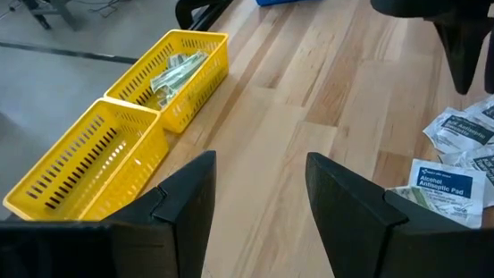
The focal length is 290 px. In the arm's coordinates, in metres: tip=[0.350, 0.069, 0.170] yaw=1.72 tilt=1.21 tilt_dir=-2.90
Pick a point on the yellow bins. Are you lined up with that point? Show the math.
Yellow bins: at (142, 112)
Spot straight below the gripper: below the image
Offset right in the image ≈ -0.148 m
Offset up in the image ≈ 0.187 m
Image right, in the arm's axes = (cos(yaw), sin(yaw)) = (cos(1.72), sin(1.72)) = (-0.149, 0.989)
Image up, in the arm's axes = (-sin(yaw), cos(yaw)) = (-0.989, -0.149)
Move = offset right × image right + offset up × image up = -0.148 × (-0.149, 0.989) + 0.187 × (-0.989, -0.149) = (-0.163, -0.174) m
New position = tip + move = (0.350, 0.069) + (-0.163, -0.174) = (0.187, -0.105) m
Distance to move = √((-0.163)² + (-0.174)²) = 0.238 m
Lined up (within 0.02 m)? 0.238 ≥ 0.02, so no
